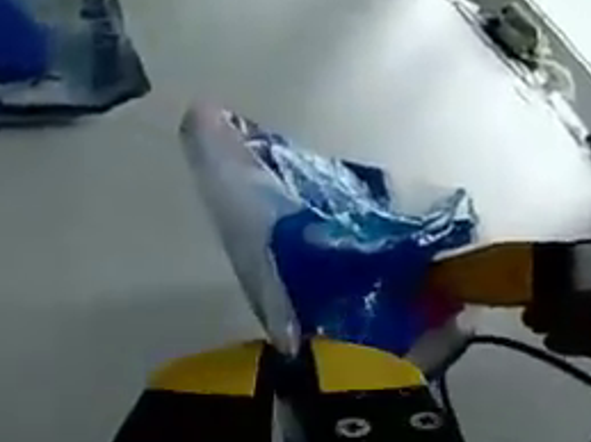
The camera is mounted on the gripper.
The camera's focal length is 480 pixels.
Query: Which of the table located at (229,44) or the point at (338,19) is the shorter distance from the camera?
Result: table located at (229,44)
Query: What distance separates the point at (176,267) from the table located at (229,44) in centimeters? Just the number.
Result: 22.1
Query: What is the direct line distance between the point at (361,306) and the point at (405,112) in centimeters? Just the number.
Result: 40.2
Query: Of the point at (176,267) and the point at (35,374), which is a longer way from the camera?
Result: point at (176,267)
